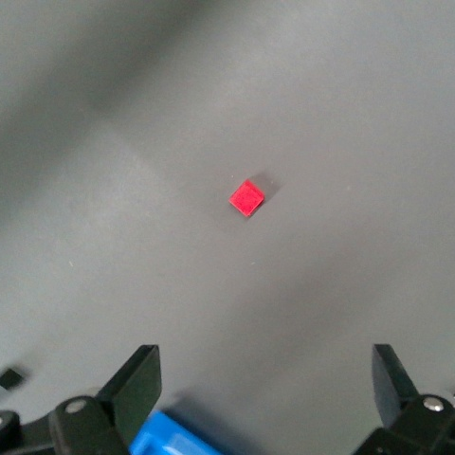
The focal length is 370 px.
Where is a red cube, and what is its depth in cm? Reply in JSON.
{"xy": [247, 198], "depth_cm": 53.8}
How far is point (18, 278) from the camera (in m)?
0.589
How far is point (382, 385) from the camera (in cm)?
13.4
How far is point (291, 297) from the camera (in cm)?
60.2
